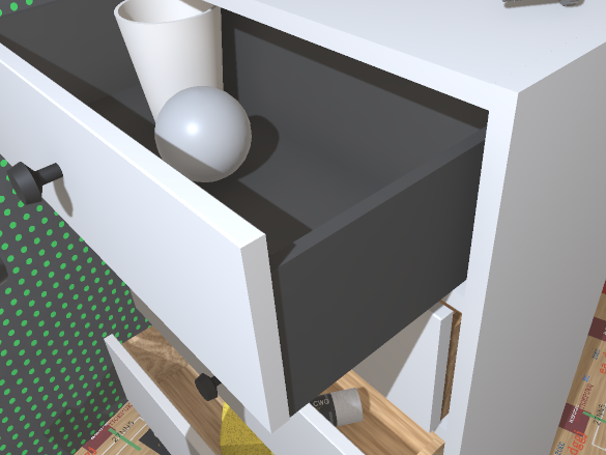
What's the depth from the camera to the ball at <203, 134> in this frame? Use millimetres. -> 436 mm
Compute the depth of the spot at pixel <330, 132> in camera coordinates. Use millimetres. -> 481 mm
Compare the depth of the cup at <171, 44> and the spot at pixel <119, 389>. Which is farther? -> The spot at pixel <119, 389>
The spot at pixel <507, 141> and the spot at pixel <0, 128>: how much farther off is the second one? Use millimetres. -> 192 mm
